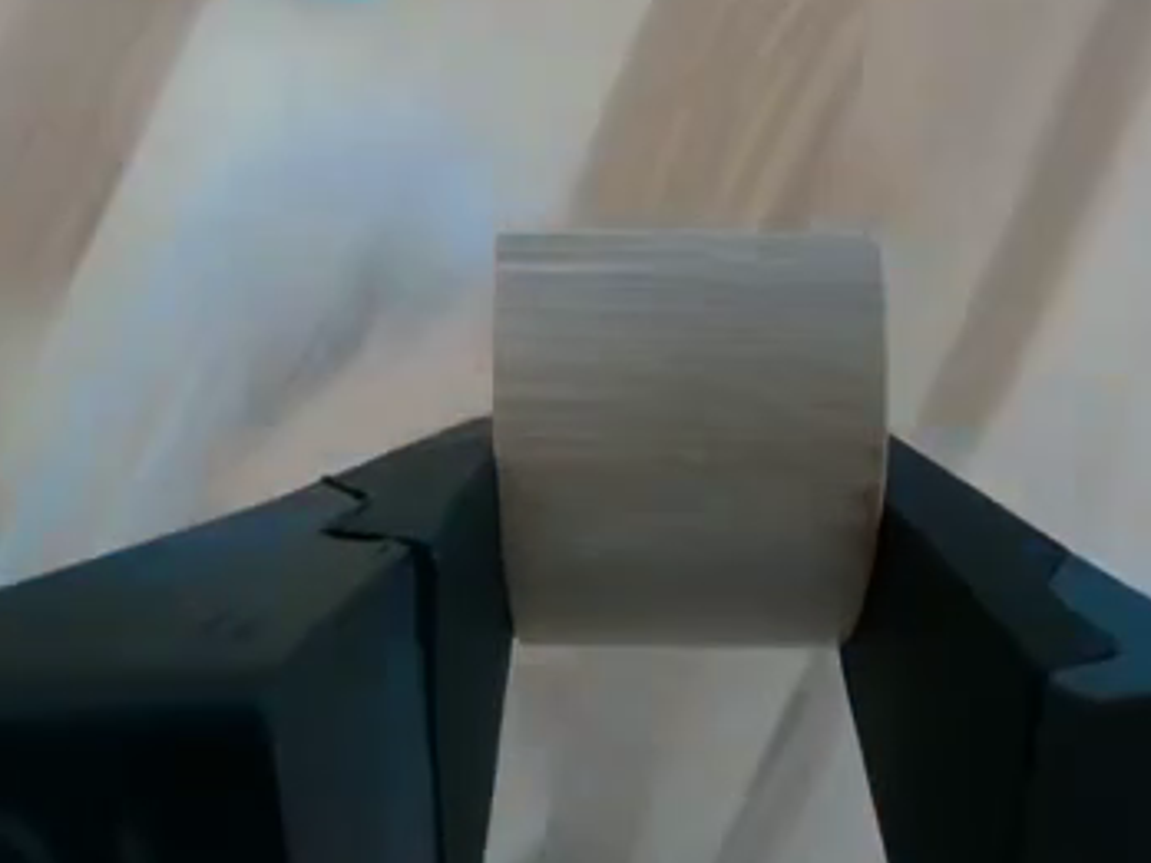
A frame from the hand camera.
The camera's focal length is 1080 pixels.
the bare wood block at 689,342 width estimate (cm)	3.1
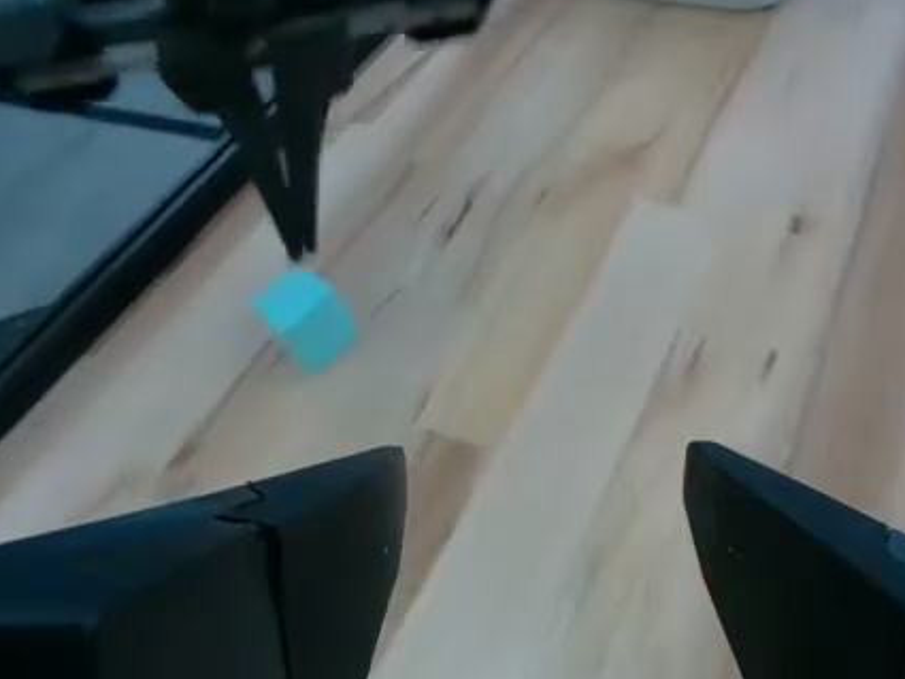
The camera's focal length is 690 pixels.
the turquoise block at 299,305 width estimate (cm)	3.2
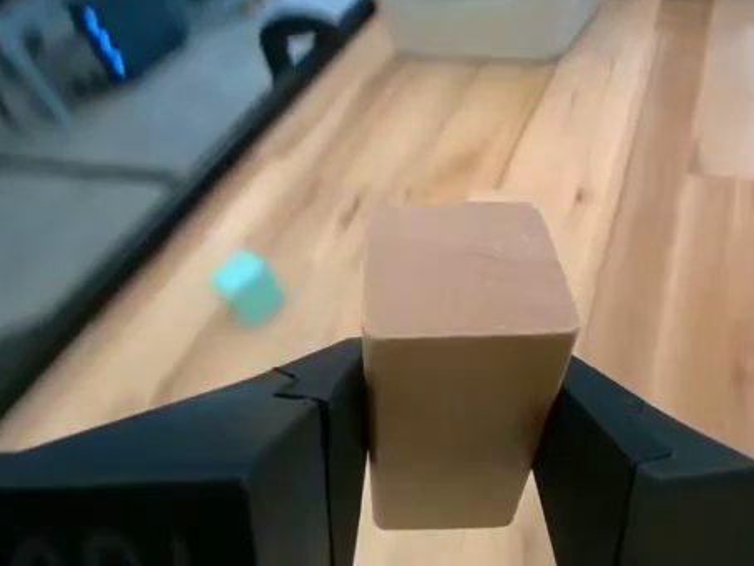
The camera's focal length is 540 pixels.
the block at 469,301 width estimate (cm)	2.9
